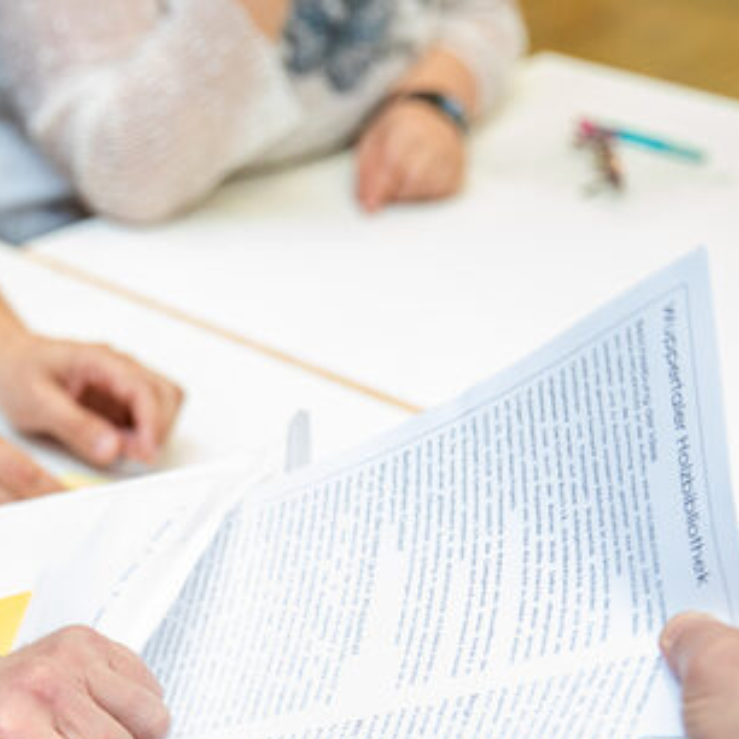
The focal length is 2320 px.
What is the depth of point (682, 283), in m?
0.915
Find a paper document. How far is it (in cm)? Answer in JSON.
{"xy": [358, 672], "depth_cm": 91.4}
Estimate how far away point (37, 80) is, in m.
1.552
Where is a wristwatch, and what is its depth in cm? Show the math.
Pixel: (438, 102)
Edge pixels: (392, 92), (469, 119)
Span in the image = √((469 - 392)² + (119 - 92)²) = 82 px
Real span ≈ 5.7 cm
Depth = focal length × real span / span in the image = 2320 × 5.7 / 82 = 161.3 cm
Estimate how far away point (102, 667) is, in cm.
92.1
